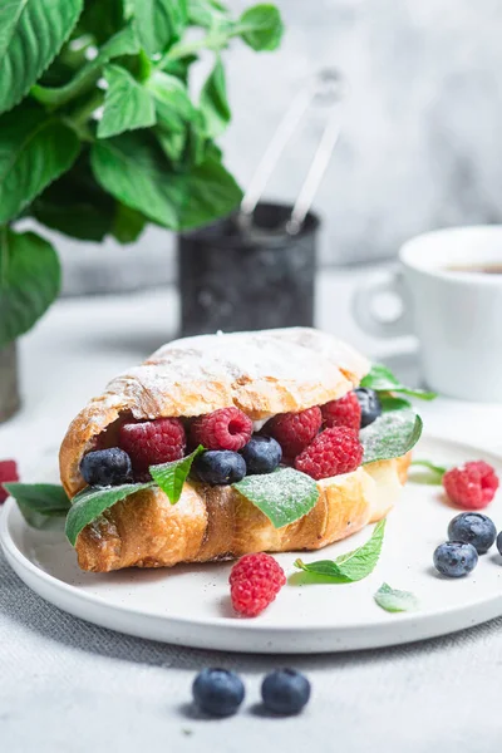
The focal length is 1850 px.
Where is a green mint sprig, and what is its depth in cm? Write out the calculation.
Pixel: (349, 561)
Edge pixels: (310, 574), (382, 544)
Apparent size = √((382 - 310)² + (574 - 544)²) = 78 px
Physical size ≈ 2.6 cm
Distance from the camera = focal length × physical size / apparent size = 1850 × 2.6 / 78 = 61.7 cm
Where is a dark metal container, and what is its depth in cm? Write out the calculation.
Pixel: (247, 274)
Edge pixels: (181, 299), (315, 247)
Apparent size = √((315 - 181)² + (299 - 247)²) = 144 px
Physical size ≈ 6.6 cm
Distance from the camera = focal length × physical size / apparent size = 1850 × 6.6 / 144 = 84.8 cm
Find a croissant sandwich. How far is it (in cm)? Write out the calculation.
Pixel: (234, 452)
Edge pixels: (60, 492), (412, 409)
Apparent size = √((412 - 60)² + (492 - 409)²) = 362 px
Physical size ≈ 12.3 cm
Distance from the camera = focal length × physical size / apparent size = 1850 × 12.3 / 362 = 62.9 cm
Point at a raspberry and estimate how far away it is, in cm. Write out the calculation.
Pixel: (331, 453)
Edge pixels: (296, 469), (359, 442)
Apparent size = √((359 - 296)² + (469 - 442)²) = 69 px
Physical size ≈ 2.4 cm
Distance from the camera = focal length × physical size / apparent size = 1850 × 2.4 / 69 = 64.3 cm
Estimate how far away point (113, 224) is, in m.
0.810
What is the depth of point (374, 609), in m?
0.587
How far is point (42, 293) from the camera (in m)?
0.767
